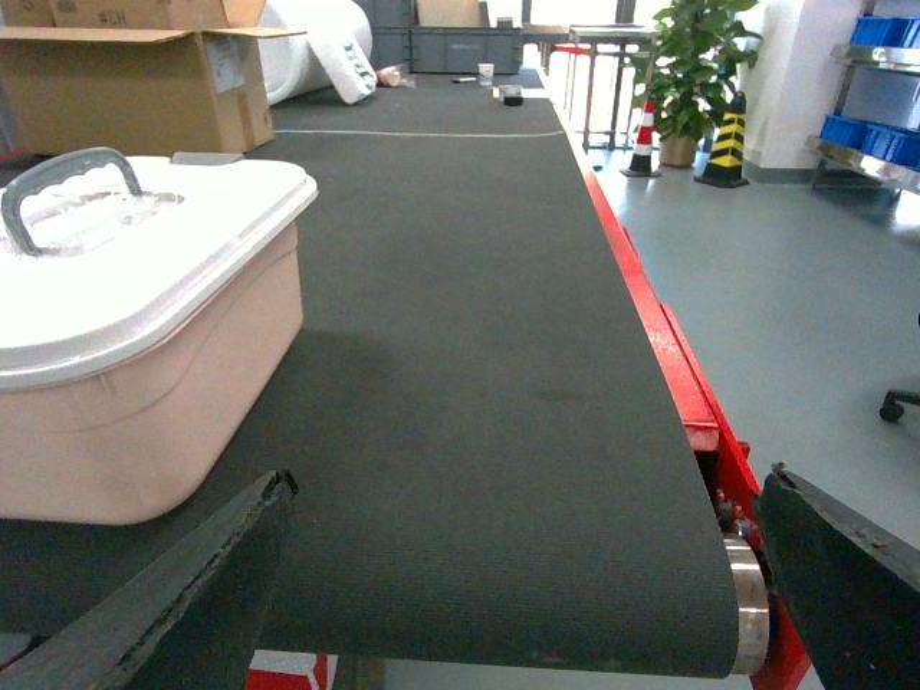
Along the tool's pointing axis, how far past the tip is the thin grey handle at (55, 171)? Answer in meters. I'd say 0.291 meters.
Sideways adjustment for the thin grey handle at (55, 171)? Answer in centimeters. My estimate is 27.7 centimeters to the left.
